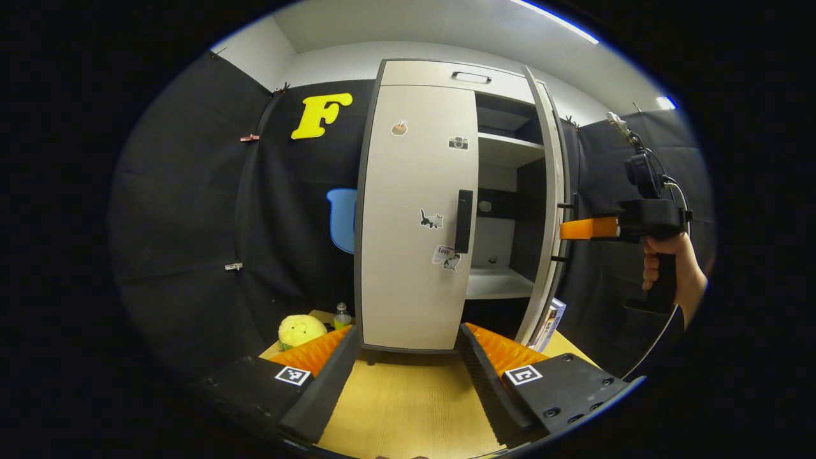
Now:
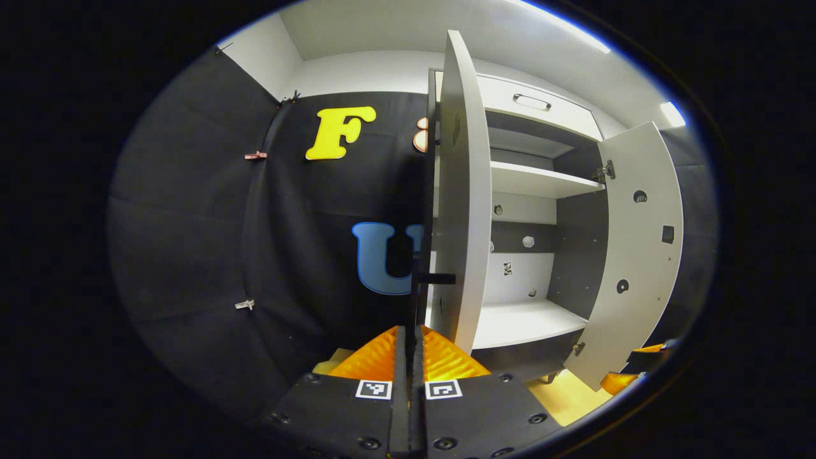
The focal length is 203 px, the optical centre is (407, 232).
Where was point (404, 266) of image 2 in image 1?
hidden
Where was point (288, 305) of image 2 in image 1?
[274, 261]
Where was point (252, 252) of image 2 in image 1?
[244, 218]
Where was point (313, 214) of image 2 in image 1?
[297, 183]
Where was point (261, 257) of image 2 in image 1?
[253, 221]
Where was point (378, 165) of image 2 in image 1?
[349, 144]
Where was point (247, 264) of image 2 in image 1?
[240, 228]
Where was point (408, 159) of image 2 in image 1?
hidden
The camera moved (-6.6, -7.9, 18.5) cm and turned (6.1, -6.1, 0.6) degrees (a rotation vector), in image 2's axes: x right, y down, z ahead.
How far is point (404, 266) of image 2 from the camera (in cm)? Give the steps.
In image 1: hidden, so can't triangulate
Estimated depth ≈ 67.4 cm
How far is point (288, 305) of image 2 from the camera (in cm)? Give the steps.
In image 1: (274, 261)
Lens distortion: too large to triangulate
Estimated depth ≈ 67.0 cm
